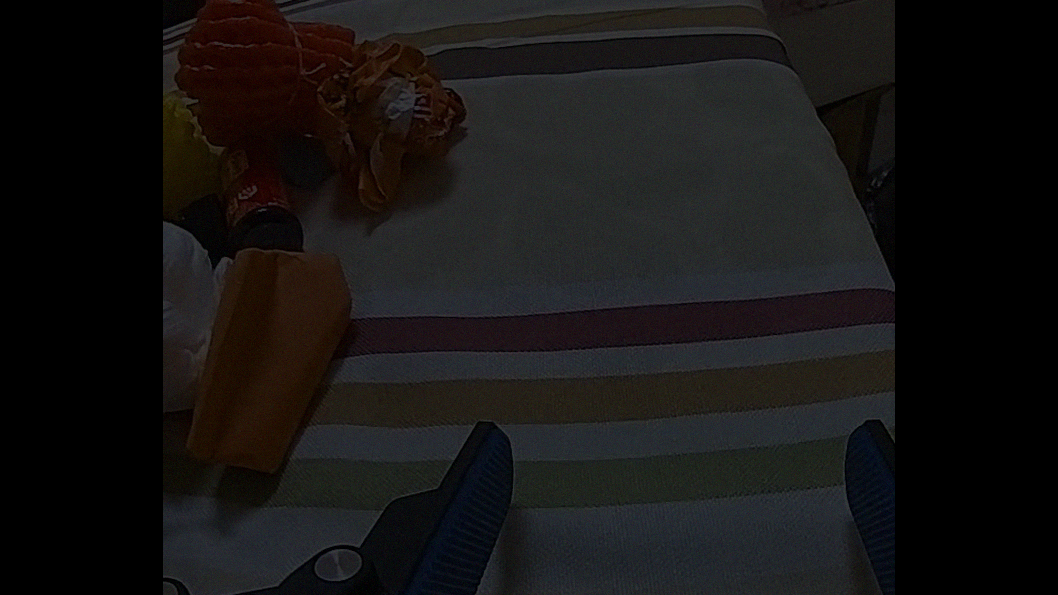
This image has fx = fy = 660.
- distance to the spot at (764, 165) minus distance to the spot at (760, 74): -3.8 cm
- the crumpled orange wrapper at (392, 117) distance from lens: 19.1 cm
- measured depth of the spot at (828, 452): 12.6 cm
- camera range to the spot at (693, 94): 22.5 cm
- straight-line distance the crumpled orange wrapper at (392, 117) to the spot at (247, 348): 8.3 cm
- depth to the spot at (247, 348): 14.5 cm
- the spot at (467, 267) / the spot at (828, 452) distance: 10.4 cm
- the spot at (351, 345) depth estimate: 16.7 cm
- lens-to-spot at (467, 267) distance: 18.1 cm
